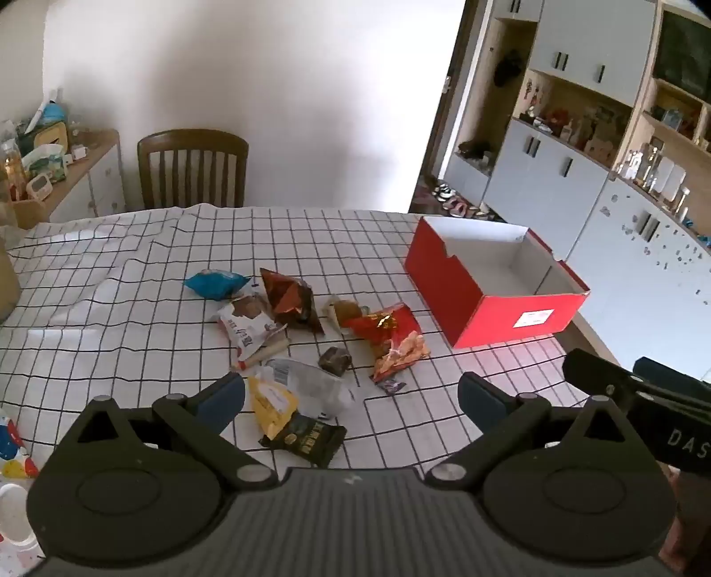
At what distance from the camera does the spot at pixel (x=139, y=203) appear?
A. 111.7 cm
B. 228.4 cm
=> A
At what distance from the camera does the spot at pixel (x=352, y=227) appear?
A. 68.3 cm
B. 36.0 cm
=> A
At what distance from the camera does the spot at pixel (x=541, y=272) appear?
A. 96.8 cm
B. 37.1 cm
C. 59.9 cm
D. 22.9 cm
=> C
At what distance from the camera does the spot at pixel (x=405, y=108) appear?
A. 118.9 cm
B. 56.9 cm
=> A
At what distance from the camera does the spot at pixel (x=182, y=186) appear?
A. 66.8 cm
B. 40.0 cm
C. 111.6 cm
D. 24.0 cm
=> C
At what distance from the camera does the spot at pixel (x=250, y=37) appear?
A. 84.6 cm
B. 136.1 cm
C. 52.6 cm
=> A
